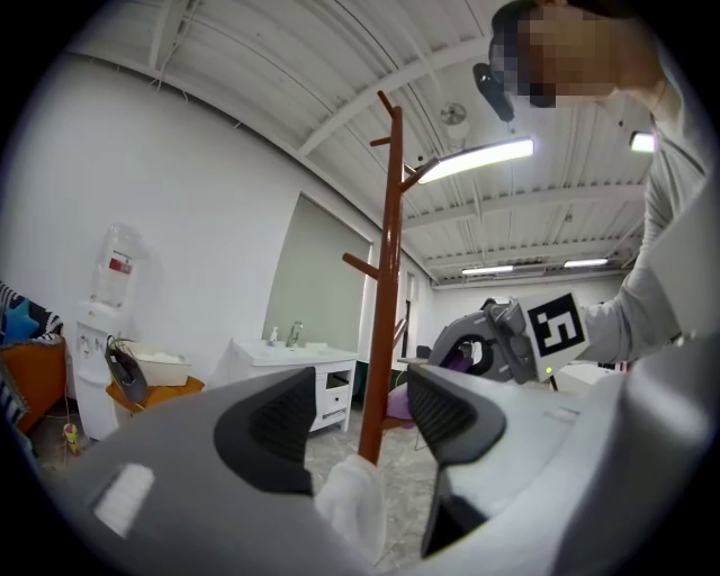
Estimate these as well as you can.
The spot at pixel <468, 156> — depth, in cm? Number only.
109.9
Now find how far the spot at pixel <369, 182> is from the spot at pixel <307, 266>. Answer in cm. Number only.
132.7
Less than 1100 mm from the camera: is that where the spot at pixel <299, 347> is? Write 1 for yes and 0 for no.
0
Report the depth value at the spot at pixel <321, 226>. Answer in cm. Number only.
197.1
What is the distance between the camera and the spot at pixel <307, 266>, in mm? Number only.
1778
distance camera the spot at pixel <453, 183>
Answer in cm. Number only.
175.6
